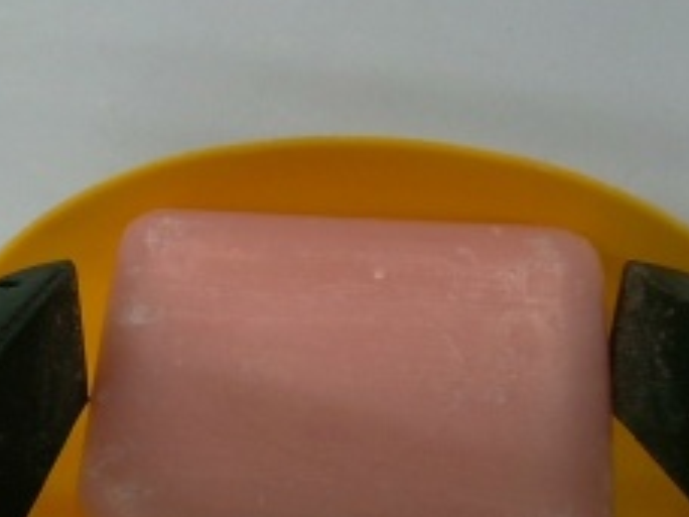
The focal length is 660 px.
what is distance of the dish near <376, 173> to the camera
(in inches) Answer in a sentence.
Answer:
Along the camera's viewing axis, the dish near <376, 173> is 4.1 inches out.
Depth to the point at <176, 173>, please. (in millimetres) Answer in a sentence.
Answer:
The point at <176, 173> sits 100 millimetres from the camera.
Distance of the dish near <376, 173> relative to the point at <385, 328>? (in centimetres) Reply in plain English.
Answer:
Straight-line distance, the point at <385, 328> to the dish near <376, 173>: 2.5 centimetres.
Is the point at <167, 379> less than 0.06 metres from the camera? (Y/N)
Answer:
N
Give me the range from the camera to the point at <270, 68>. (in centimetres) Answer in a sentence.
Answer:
The point at <270, 68> is at a depth of 17.9 centimetres.
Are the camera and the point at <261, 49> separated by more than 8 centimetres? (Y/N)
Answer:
Y
